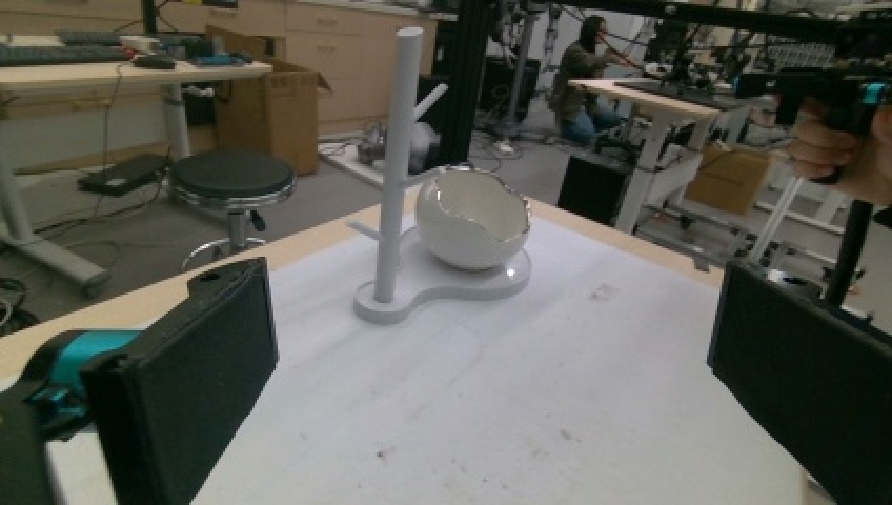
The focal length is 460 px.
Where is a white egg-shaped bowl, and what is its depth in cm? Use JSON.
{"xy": [470, 236], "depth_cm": 48.4}
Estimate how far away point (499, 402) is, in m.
0.378
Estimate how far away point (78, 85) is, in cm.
120.3
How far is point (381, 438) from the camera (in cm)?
33.2
